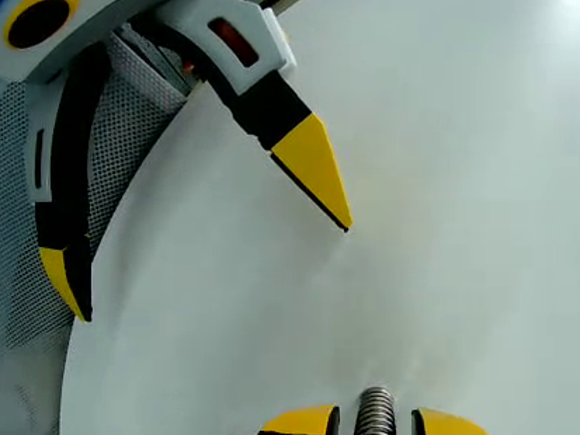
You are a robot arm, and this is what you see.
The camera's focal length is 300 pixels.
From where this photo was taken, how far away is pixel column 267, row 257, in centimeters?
15.8 cm

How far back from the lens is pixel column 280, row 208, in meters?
0.163 m

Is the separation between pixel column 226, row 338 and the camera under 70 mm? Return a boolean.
false

